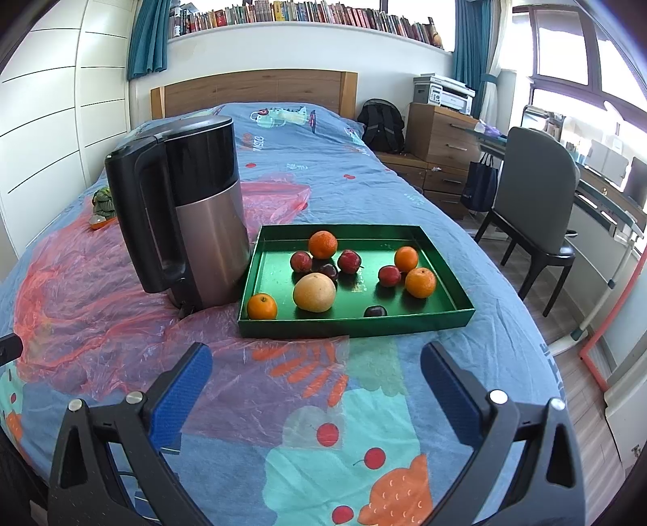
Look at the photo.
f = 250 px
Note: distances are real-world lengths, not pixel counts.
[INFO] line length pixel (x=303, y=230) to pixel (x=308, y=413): 306 millimetres
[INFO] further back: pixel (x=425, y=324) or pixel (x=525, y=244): pixel (x=525, y=244)
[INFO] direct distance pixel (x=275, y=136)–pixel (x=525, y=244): 1268 millimetres
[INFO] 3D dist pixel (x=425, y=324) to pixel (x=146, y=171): 338 millimetres
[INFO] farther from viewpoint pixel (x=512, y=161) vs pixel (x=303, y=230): pixel (x=512, y=161)
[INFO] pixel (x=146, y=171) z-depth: 166 millimetres
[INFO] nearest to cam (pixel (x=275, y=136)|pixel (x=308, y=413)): pixel (x=308, y=413)
